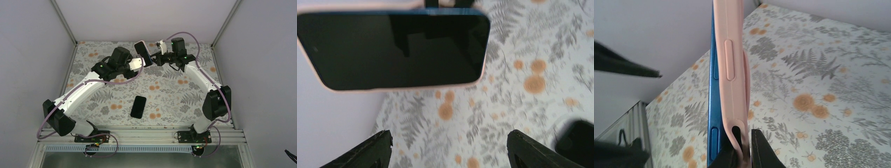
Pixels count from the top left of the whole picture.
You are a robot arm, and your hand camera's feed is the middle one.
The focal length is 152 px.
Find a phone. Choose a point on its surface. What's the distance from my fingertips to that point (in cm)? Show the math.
Where the fingertips would meet: pixel (448, 138), depth ~ 9.5 cm
Phone: pixel (395, 48), depth ~ 12.2 cm
Forward = object depth - fingertip depth = 12.2 - 9.5 = 2.7 cm
Right of the fingertips ~ -4.3 cm
Down from the fingertips ~ -6.2 cm
Straight-line distance = sqrt(forward**2 + right**2 + down**2) = sqrt(2.7**2 + (-4.3)**2 + (-6.2)**2) = 8.0 cm
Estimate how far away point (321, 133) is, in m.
0.427
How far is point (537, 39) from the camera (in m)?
0.330
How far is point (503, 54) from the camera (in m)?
0.362
